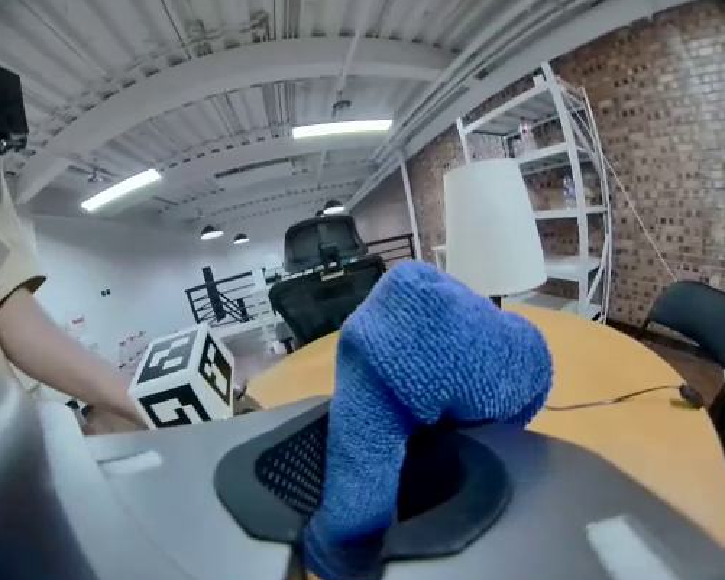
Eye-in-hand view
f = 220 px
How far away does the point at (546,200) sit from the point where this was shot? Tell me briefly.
The estimated depth of the point at (546,200) from the camera is 5.1 feet.
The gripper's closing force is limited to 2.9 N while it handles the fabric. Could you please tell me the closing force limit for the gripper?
2.9 N
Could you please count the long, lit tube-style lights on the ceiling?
There are two long, lit lights on the ceiling.
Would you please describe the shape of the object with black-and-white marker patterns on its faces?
It is shaped like a cube.
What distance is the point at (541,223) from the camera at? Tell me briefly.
The range from the camera to the point at (541,223) is 5.5 feet.
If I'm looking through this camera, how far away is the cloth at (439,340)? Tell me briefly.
The z-distance from the camera to the cloth at (439,340) is 0.2 feet.
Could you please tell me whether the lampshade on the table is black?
No, the lampshade is white.
